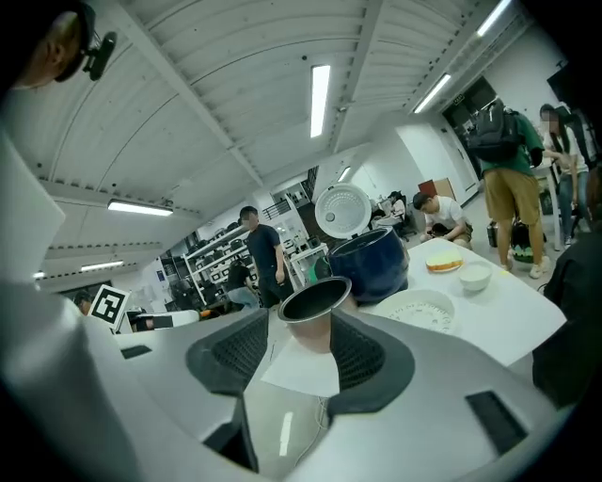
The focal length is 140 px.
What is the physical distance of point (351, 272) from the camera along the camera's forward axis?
427 millimetres

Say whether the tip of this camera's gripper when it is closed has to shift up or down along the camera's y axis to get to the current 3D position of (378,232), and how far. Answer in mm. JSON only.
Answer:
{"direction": "up", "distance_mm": 75}

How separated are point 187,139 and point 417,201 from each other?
2.961 m

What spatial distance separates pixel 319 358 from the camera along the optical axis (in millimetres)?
310

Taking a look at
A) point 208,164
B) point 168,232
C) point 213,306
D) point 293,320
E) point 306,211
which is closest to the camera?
point 293,320

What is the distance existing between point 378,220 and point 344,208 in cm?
283.9

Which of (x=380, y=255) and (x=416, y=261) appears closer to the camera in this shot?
(x=380, y=255)

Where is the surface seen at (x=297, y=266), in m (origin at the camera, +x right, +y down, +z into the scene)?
(-0.032, 0.594, 2.917)

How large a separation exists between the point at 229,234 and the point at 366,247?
10.550 feet

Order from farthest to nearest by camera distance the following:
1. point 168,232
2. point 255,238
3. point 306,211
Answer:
point 306,211
point 168,232
point 255,238

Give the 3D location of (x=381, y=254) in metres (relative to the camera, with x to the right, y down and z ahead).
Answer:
(0.246, 0.049, 0.389)

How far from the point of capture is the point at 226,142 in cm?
163.4

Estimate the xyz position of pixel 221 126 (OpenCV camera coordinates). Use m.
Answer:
(-1.061, -1.528, 1.499)

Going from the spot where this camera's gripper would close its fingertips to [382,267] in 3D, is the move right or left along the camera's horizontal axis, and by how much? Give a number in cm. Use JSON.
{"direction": "right", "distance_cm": 25.7}

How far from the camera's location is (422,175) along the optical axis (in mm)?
2311

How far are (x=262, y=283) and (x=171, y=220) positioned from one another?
3208mm

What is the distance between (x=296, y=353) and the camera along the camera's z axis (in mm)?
364

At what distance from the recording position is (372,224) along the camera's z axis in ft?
11.429

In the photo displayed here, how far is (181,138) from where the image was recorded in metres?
1.297

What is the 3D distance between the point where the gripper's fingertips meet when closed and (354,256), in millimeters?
353

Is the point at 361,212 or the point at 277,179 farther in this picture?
the point at 277,179

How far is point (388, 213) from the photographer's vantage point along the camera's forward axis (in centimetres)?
342.1

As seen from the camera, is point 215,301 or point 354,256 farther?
point 215,301

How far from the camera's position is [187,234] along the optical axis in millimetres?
3793

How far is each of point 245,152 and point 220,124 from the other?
787 millimetres

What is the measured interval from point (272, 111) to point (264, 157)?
3.648 ft

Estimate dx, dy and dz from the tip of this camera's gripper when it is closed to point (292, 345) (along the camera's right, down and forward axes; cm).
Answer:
(-1.7, 30.5, 30.0)
